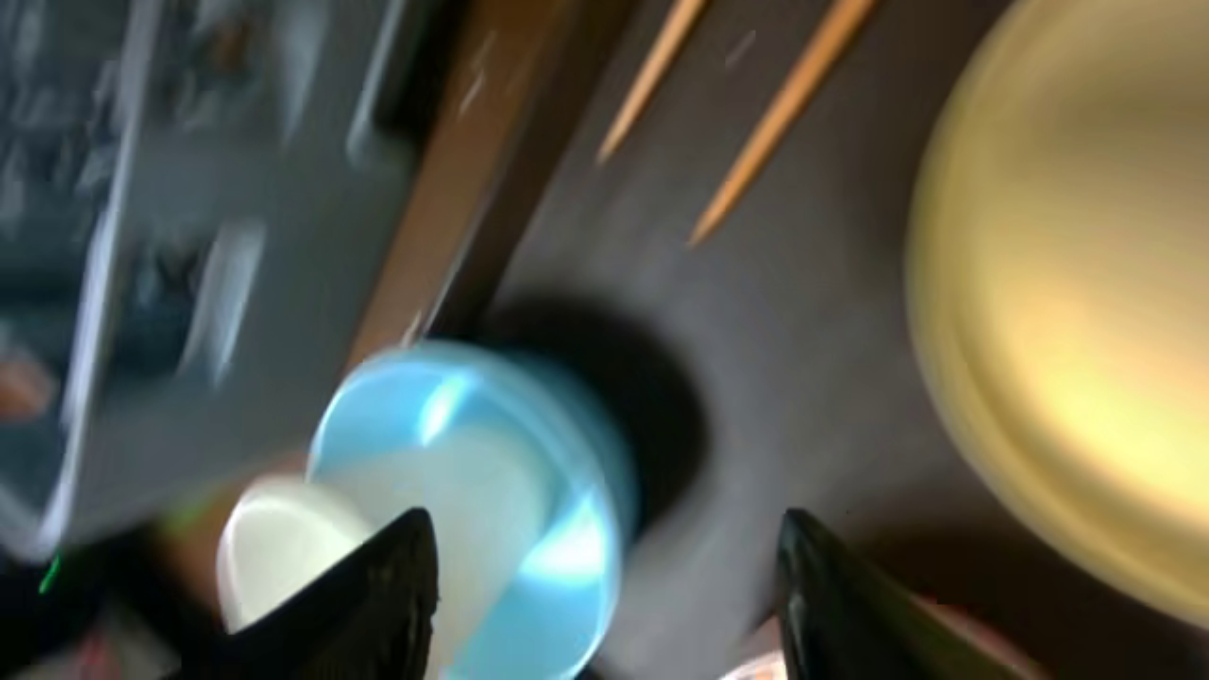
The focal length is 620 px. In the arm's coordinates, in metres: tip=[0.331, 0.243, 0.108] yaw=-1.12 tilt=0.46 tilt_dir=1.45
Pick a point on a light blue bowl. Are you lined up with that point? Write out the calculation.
Light blue bowl: pixel (473, 510)
Where the gripper would land: (737, 385)
Error right in the picture ≈ -0.076 m
Error up in the picture ≈ -0.041 m
Picture right, in the arm's axes = (cos(yaw), sin(yaw)) = (cos(-1.12), sin(-1.12)) = (0.436, -0.900)
Picture up, in the arm's axes = (-sin(yaw), cos(yaw)) = (0.900, 0.436)
Move = error right × picture right + error up × picture up = -0.076 × (0.436, -0.900) + (-0.041) × (0.900, 0.436) = (-0.070, 0.051) m
Target = tip + move = (0.331, 0.243) + (-0.070, 0.051) = (0.261, 0.294) m
Length of the move = √((-0.070)² + 0.051²) = 0.087 m
Lined up (within 0.02 m)? 0.087 ≥ 0.02, so no
